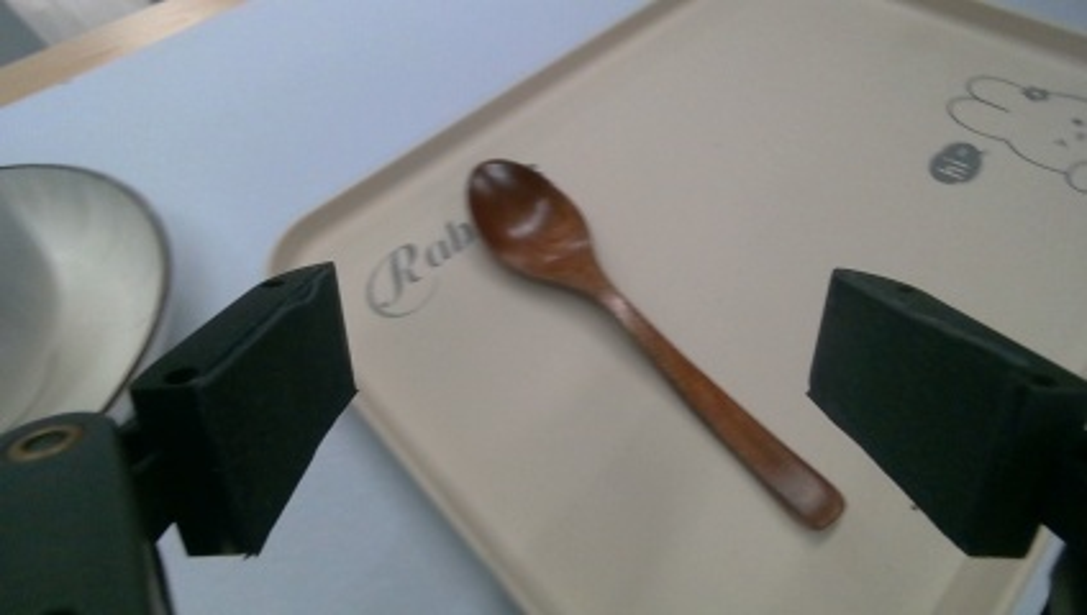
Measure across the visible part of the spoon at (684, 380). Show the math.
Real size ~ 18.7 cm
Edges: (474, 171), (828, 524)
Apparent size = sqrt((828 - 474)**2 + (524 - 171)**2) = 500 px
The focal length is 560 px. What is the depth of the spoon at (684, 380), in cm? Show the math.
Distance from the camera = focal length * real size / apparent size = 560 * 18.7 / 500 = 20.9 cm
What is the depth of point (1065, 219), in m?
0.233
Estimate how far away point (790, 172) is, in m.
0.256
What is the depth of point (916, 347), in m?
0.079
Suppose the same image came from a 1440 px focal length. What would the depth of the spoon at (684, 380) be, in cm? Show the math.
Distance from the camera = focal length * real size / apparent size = 1440 * 18.7 / 500 = 53.9 cm
